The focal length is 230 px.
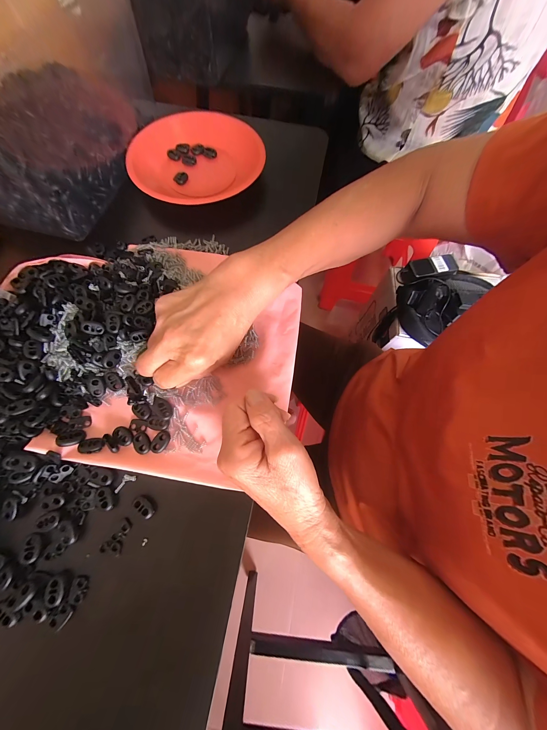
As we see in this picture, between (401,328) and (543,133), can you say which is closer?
(543,133)

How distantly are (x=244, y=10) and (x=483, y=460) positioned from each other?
93.1 centimetres

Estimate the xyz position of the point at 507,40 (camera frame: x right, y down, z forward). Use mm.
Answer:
(378, -524, 375)

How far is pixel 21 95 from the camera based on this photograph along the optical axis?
10.94 inches

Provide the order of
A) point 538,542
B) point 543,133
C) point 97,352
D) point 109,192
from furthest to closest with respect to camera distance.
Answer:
point 109,192
point 97,352
point 543,133
point 538,542

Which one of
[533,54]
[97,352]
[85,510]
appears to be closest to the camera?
[85,510]

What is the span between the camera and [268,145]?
1.373 feet

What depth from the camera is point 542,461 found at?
0.16 meters

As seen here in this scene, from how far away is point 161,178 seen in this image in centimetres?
34.3

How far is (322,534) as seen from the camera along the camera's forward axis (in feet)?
0.56

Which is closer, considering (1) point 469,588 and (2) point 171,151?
(1) point 469,588

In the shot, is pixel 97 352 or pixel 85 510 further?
pixel 97 352

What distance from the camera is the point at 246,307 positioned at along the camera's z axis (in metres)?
0.21

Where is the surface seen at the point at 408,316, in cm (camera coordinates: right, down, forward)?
(35.0, -12.5, 60.1)

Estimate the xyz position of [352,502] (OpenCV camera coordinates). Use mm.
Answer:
(104, 181, 305)

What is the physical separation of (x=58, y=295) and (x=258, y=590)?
79.1cm

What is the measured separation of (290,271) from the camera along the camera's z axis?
8.60 inches

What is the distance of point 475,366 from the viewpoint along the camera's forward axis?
201mm

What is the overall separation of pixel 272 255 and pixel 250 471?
182 millimetres

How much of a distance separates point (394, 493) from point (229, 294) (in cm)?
27.8

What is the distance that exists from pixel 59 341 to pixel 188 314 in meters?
0.16

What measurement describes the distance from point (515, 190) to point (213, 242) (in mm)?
304

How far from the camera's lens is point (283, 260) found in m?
0.21
